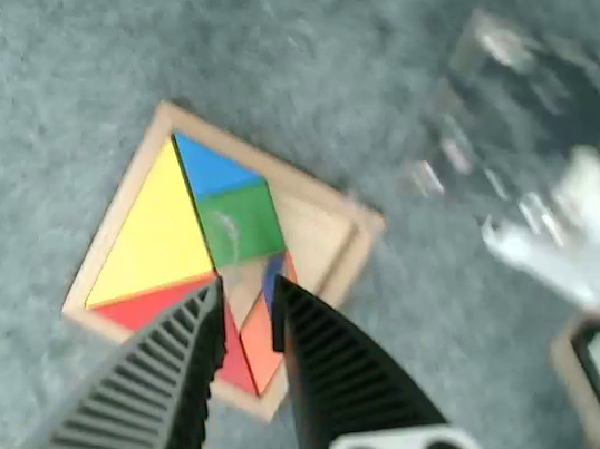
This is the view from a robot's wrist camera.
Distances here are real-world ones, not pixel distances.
Q1. What distance is there between the spot at (x=288, y=427) and the spot at (x=374, y=388)? Answer in a sentence.
A1. Going straight from the spot at (x=288, y=427) to the spot at (x=374, y=388) covers 0.183 metres.

Q2. how far away is the spot at (x=542, y=83) from the spot at (x=58, y=254)
Answer in a sentence.
A2. In the real scene, the spot at (x=58, y=254) and the spot at (x=542, y=83) are separated by 0.239 metres, point to point.

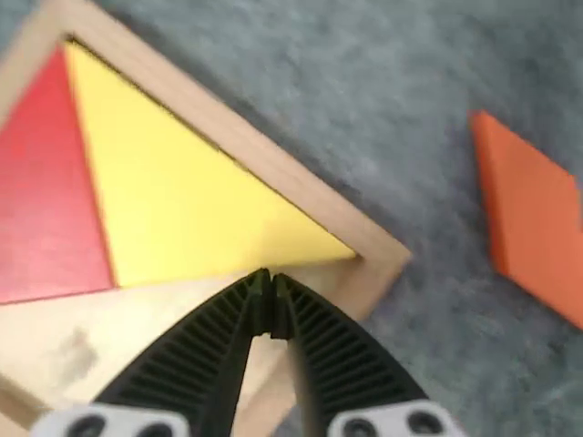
Q3. What distance is there between the spot at (x=325, y=377) and the spot at (x=323, y=259)? Answer in a sentence.
A3. Going straight from the spot at (x=325, y=377) to the spot at (x=323, y=259) covers 0.047 metres.

Q4. how far away is the spot at (x=421, y=391) from the spot at (x=489, y=26)
Answer in a sentence.
A4. In the real scene, the spot at (x=489, y=26) and the spot at (x=421, y=391) are separated by 0.111 metres, point to point.

